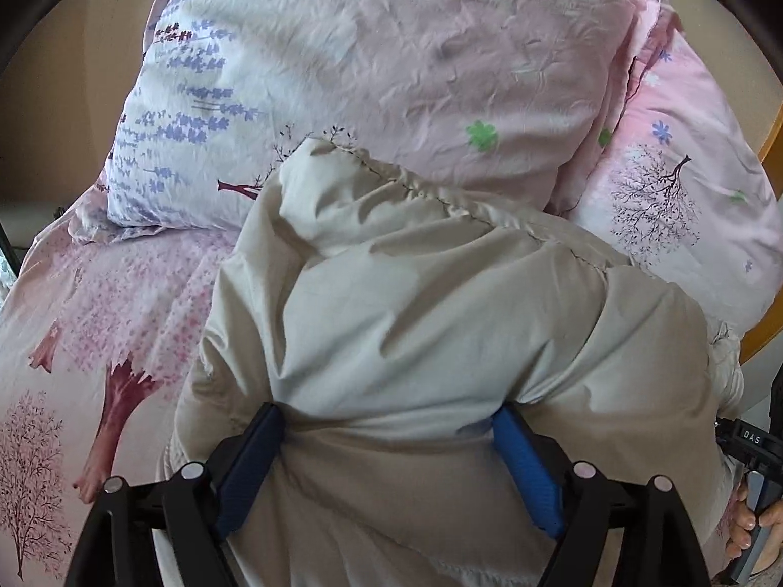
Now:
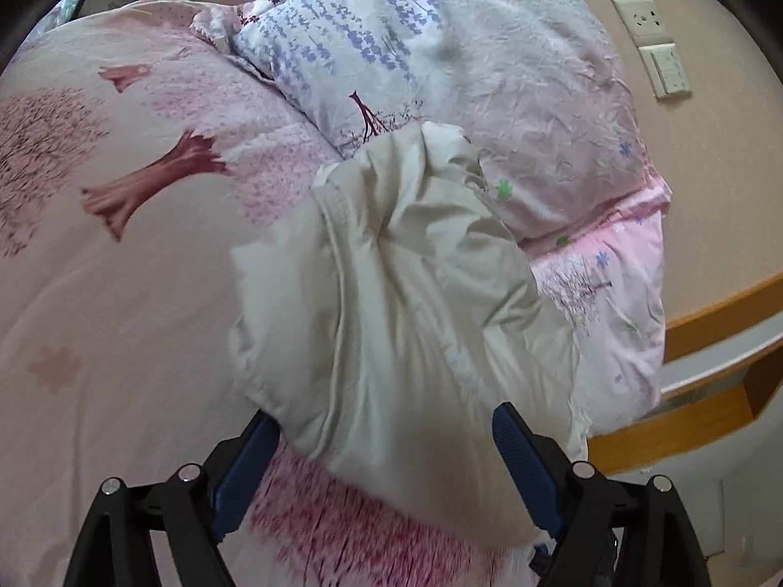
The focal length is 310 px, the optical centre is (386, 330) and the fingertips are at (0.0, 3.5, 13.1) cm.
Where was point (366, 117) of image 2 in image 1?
[251, 195]
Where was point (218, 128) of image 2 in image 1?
[130, 341]
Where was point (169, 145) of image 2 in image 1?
[102, 399]
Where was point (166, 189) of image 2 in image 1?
[118, 447]
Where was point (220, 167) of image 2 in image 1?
[147, 385]
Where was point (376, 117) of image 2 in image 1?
[260, 186]
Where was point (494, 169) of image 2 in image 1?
[447, 122]
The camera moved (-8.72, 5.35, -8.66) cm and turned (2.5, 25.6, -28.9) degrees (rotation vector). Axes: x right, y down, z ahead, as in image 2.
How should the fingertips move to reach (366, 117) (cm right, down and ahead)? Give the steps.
Same point in image 1: (251, 195)
Lens distortion: noticeable, but triangulation still works here
Without the rotation = (251, 195) rotated by (-2.5, -25.6, 28.9) degrees = (165, 73)
Disparity in x = 165 - 366 = -201 px
Pixels from centre = 165 - 386 = -221 px
Depth = (focal length * move right - pixels from centre * move ahead) / disparity = (310 * (-8.72) - (-221) * (-8.66)) / (-201) = (-2703.2 - 1913.86) / (-201) = -4617.06 / (-201) = 23.0 cm
Right of the camera: about -1.8 cm
Down from the camera: about -19.2 cm
From the fingertips = (right, down, depth) - fingertips = (-1.8, -19.2, 23.0) - (0.0, 3.5, 13.1) = (-1.8, -22.7, 9.9) cm
Would closing now pinch that exact spot? no
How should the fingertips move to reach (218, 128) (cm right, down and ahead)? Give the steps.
Same point in image 1: (130, 341)
Lens distortion: too large to triangulate
Estimated depth: about 15.8 cm
Right of the camera: about -11.7 cm
Down from the camera: about -14.1 cm
From the fingertips = (right, down, depth) - fingertips = (-11.7, -14.1, 15.8) - (0.0, 3.5, 13.1) = (-11.7, -17.6, 2.7) cm
Would closing now pinch that exact spot? no
